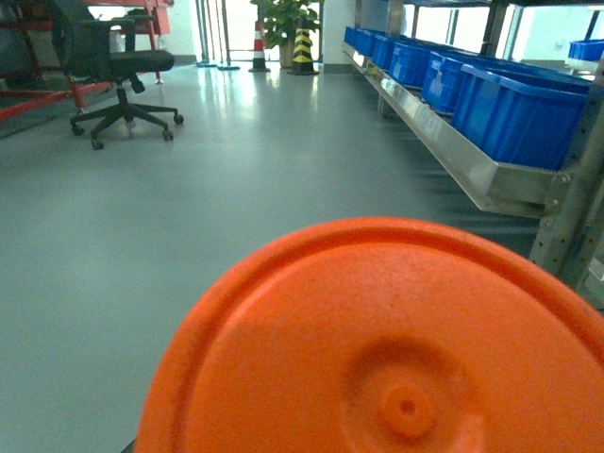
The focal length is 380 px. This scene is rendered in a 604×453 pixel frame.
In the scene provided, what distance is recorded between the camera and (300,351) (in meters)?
0.085

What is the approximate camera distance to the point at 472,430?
0.253ft

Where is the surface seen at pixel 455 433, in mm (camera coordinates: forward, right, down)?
(77, 30, 41)

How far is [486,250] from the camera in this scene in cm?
9.8

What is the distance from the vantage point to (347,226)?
103 mm

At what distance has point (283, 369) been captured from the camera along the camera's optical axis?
0.274 ft

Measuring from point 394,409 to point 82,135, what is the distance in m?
2.624

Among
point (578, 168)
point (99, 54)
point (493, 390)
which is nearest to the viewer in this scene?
point (493, 390)

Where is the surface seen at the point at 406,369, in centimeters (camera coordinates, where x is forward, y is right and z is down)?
(8.3, 2.2, 3.0)

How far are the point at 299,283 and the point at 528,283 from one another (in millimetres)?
58

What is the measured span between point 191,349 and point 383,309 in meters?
0.046

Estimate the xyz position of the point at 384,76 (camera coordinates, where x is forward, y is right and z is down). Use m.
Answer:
(1.863, 0.378, -0.780)

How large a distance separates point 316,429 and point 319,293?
0.030 m

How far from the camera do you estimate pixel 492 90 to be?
2.873 feet

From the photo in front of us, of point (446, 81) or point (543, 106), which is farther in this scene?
point (446, 81)

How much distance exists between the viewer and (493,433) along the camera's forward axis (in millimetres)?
77

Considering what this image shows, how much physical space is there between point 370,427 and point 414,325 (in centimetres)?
2.5

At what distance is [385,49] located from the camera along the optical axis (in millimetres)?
1964

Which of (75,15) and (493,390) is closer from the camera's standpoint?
(493,390)

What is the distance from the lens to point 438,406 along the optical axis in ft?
0.259

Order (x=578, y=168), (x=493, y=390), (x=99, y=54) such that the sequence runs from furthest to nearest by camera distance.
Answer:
(x=99, y=54), (x=578, y=168), (x=493, y=390)

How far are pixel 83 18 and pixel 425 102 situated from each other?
6.007ft

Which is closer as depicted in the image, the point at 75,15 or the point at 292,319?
the point at 292,319
